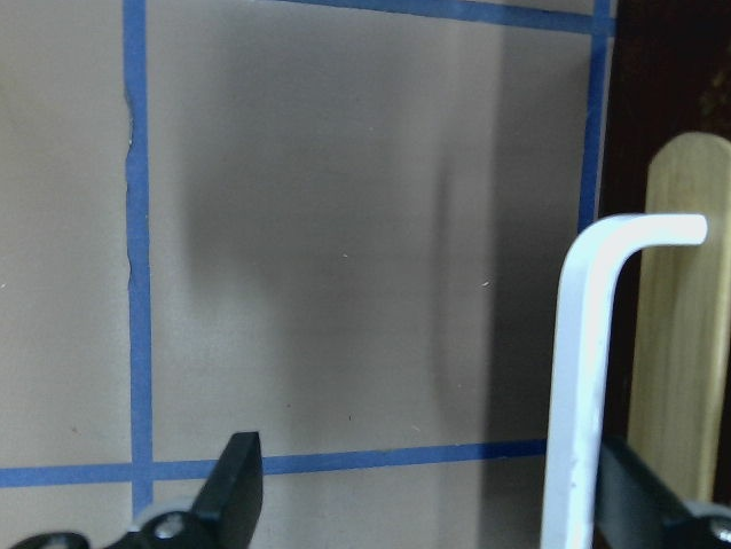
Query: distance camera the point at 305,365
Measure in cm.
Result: 28.8 cm
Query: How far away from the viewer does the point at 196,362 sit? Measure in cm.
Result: 27.7 cm
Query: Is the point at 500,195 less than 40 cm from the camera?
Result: yes
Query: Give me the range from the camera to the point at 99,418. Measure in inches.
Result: 10.7 in
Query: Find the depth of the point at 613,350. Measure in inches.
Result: 8.3 in
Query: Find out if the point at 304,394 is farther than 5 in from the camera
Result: yes
